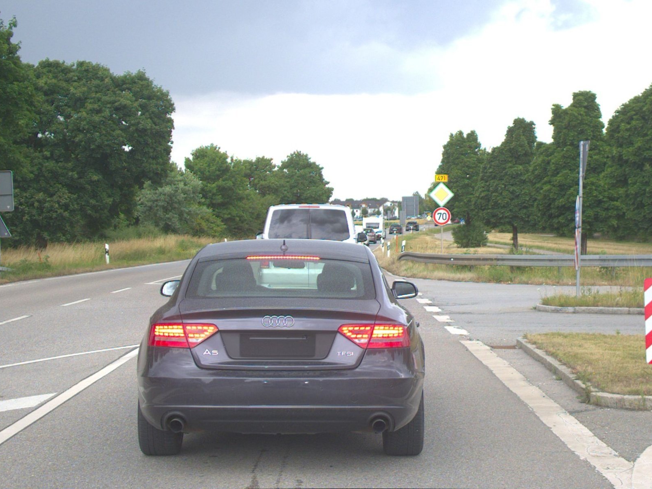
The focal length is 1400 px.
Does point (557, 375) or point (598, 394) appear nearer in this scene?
point (598, 394)

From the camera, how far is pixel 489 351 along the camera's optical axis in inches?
662

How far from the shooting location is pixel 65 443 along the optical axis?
31.6 ft

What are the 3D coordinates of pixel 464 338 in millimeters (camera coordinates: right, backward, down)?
(1881, -18986, 1266)

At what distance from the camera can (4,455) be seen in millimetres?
9194

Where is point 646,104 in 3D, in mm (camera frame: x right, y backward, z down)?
(15279, -66250, -6633)

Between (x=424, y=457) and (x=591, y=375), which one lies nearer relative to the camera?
(x=424, y=457)

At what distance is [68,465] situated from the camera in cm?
890

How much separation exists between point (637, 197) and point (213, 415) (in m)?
61.2

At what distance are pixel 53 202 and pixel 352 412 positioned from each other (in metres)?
62.3

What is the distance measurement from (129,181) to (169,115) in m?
4.08

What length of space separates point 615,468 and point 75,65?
6671cm

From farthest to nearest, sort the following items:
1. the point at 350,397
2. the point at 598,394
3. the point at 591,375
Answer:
the point at 591,375 → the point at 598,394 → the point at 350,397

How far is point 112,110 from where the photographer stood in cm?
7028

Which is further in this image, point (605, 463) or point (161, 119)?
point (161, 119)

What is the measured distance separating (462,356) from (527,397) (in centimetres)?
397

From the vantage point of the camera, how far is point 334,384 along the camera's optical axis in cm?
802

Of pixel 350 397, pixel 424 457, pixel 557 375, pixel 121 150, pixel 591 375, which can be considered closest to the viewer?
pixel 350 397

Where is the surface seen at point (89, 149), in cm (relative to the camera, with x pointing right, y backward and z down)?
(-1348, -7968, -535)

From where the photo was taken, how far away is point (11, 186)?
150 feet

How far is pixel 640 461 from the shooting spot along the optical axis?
9.01m

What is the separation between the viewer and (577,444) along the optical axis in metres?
9.70

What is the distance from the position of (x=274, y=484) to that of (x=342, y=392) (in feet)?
2.27
